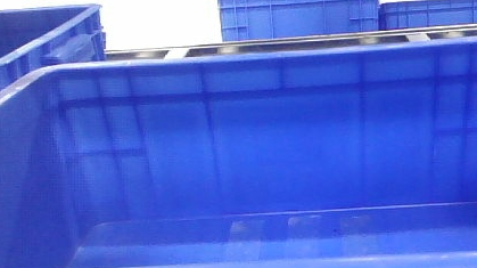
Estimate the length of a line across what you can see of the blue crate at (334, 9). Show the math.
Real span ≈ 40.0 cm
Opposite edges: (221, 18), (377, 8)
Apparent span = √((377 − 221)² + (18 − 8)²) = 156 px
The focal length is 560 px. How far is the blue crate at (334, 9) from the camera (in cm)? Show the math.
Distance = focal length × real span / apparent span = 560 × 40.0 / 156 = 143.6 cm
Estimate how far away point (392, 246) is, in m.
0.482
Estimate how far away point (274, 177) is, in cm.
52.3
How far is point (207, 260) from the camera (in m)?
0.481
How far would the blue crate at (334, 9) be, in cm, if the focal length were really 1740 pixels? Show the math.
Distance = focal length × real span / apparent span = 1740 × 40.0 / 156 = 446.2 cm
